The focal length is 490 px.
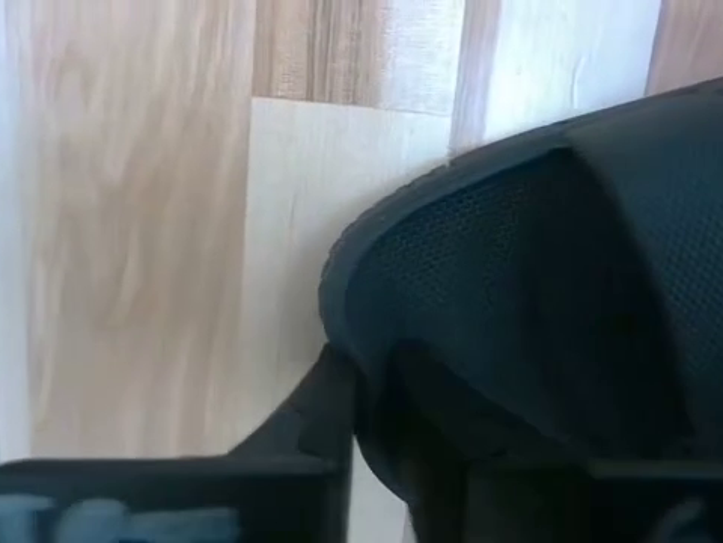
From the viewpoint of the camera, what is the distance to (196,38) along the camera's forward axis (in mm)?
78

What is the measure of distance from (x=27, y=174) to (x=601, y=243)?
0.096 metres

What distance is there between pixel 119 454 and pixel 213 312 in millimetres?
32

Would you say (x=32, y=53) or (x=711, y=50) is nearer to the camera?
(x=32, y=53)

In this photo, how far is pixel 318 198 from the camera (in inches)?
3.35

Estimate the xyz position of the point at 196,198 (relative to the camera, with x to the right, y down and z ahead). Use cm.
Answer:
(-2.8, -1.2, 8.1)

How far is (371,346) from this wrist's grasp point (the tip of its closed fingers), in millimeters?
18

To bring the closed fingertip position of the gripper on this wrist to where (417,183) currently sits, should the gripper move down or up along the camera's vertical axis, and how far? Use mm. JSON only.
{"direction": "up", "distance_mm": 35}

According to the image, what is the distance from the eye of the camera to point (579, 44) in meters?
0.090

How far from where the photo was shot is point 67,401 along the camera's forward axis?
0.269 feet

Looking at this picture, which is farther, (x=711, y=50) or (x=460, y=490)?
(x=711, y=50)

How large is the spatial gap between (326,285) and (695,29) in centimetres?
8.5

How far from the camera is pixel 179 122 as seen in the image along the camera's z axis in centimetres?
7.9

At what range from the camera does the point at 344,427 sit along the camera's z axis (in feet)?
0.217

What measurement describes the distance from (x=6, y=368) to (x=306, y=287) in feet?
0.176

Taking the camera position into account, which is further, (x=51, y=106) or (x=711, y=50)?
(x=711, y=50)

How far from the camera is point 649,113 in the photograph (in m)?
0.078

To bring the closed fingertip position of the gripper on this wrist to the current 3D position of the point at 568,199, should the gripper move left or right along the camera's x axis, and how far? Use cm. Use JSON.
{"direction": "right", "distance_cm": 3.3}

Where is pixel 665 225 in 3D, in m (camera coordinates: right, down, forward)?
(0.041, -0.006, 0.070)

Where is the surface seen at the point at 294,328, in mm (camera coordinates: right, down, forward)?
(-12, 10, 89)

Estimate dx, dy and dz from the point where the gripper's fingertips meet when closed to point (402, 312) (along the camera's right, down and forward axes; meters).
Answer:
(0.005, -0.012, -0.018)

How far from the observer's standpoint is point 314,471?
35 millimetres

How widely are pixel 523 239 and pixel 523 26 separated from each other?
0.122ft

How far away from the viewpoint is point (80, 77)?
2.90 inches
